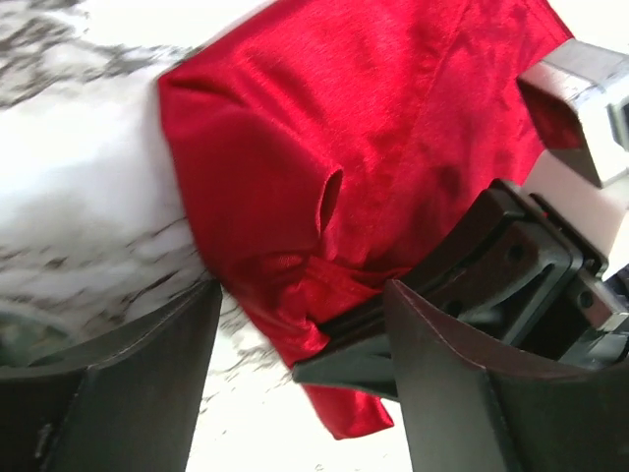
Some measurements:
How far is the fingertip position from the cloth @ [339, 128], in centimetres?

6.7 centimetres

